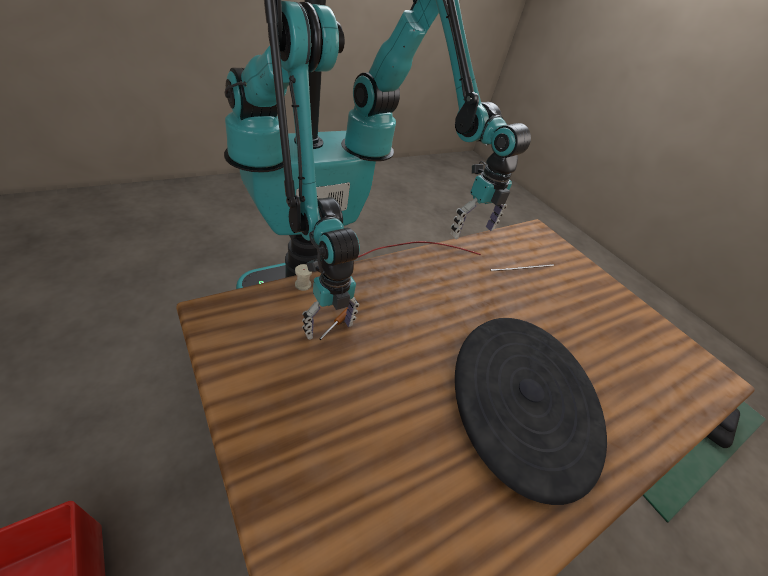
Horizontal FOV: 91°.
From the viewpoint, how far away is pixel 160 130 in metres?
2.308

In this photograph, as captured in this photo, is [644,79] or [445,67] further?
[445,67]

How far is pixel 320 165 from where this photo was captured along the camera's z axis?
110.3 cm

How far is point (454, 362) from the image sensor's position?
94.5cm

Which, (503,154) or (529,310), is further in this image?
(529,310)

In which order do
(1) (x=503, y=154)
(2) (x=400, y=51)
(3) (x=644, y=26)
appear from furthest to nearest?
(3) (x=644, y=26)
(2) (x=400, y=51)
(1) (x=503, y=154)

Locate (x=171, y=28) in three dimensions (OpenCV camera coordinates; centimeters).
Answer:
(-112.6, -137.5, 201.4)

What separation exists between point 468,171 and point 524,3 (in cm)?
130.3

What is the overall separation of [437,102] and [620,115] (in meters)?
1.363

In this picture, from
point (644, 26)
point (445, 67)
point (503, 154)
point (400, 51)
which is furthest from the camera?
point (445, 67)

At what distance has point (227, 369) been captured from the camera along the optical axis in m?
0.821

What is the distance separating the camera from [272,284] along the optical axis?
1.023 metres

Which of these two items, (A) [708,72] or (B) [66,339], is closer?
(B) [66,339]

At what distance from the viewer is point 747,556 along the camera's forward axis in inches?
56.93

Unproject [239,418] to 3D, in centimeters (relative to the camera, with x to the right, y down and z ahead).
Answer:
(-28.5, 25.8, 75.1)

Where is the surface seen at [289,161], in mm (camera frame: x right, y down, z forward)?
(-174, -234, 702)

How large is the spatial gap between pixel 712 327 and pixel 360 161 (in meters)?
2.587

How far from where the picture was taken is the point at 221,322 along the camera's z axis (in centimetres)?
90.6

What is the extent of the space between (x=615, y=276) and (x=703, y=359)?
1.694 metres

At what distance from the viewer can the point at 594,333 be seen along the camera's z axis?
1113 millimetres

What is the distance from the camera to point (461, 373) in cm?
89.3

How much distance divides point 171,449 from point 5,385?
681 mm

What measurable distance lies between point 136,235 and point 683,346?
249.5 centimetres
